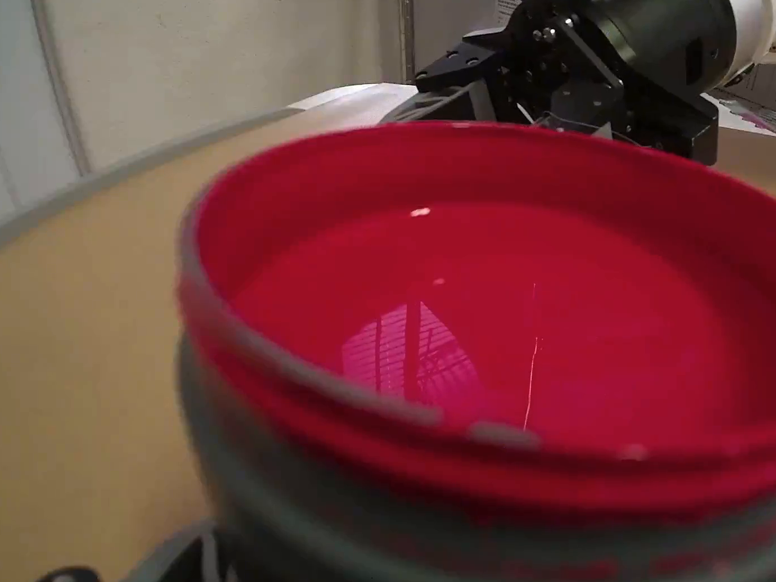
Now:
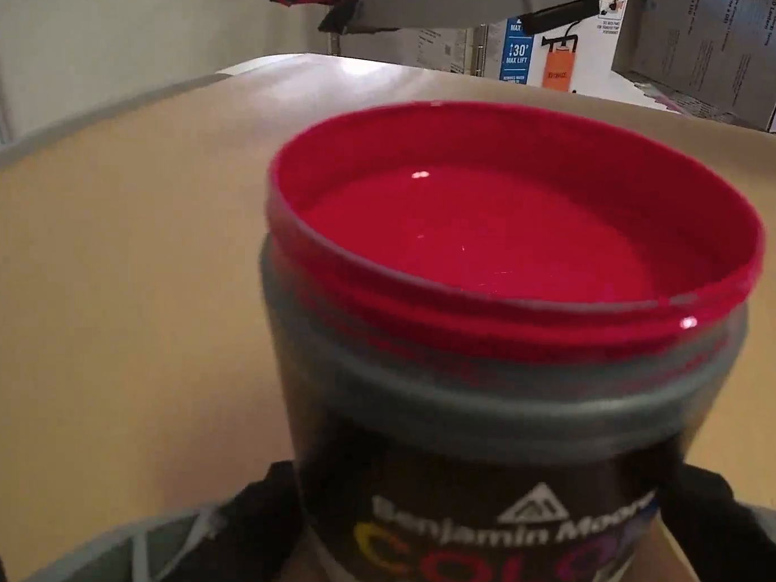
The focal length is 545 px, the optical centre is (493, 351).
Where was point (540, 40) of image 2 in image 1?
hidden
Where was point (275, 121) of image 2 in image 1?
hidden
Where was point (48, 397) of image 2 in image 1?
[68, 530]
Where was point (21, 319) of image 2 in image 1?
[48, 414]
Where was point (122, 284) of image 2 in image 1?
[166, 371]
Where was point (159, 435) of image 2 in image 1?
out of view
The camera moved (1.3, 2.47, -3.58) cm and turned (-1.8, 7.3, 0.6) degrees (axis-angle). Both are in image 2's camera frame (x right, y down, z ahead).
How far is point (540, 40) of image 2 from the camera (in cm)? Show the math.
In image 1: hidden, so can't triangulate
Estimated depth ~ 68.3 cm
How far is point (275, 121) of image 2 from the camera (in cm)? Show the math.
In image 1: hidden, so can't triangulate
Estimated depth ~ 30.7 cm
